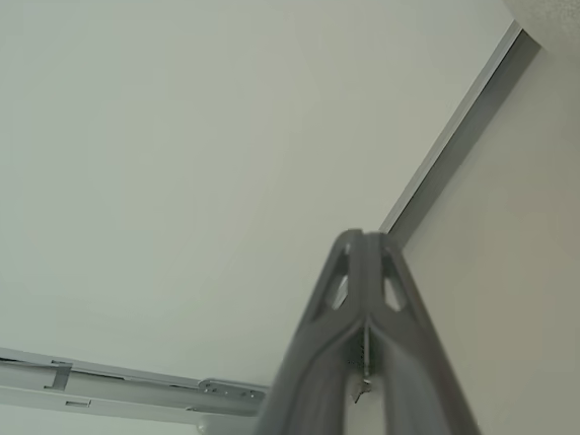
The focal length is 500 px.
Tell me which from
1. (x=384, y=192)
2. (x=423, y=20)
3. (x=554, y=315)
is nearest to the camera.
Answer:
(x=554, y=315)

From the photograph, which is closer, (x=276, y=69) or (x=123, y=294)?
(x=276, y=69)

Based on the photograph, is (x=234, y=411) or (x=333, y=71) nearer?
(x=333, y=71)

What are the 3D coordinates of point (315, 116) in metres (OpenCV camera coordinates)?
(0.038, -0.147, 0.718)

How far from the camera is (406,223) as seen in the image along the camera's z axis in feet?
3.027

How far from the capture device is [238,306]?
0.913 m

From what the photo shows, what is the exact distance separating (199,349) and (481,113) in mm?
662

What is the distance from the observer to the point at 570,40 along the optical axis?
0.299 meters

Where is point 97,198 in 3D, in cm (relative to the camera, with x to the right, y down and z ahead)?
(-27.7, -2.9, 75.8)

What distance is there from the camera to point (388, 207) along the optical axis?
82.4 cm

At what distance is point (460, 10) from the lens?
25.55 inches

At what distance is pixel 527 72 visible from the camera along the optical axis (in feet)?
2.369

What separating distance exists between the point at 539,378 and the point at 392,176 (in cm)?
36.5

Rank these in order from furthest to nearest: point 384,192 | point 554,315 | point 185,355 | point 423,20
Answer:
point 185,355 > point 384,192 > point 423,20 > point 554,315

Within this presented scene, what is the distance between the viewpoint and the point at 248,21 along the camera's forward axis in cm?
63.6

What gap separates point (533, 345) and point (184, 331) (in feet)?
1.962

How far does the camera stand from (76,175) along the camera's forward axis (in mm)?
733

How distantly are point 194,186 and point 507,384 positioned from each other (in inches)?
20.17

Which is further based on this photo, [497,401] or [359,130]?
[359,130]

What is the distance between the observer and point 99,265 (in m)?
0.826

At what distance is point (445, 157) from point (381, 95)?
0.726 ft

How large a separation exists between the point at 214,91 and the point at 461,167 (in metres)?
0.420

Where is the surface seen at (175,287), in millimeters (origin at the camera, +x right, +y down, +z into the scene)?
(-189, 117, 871)
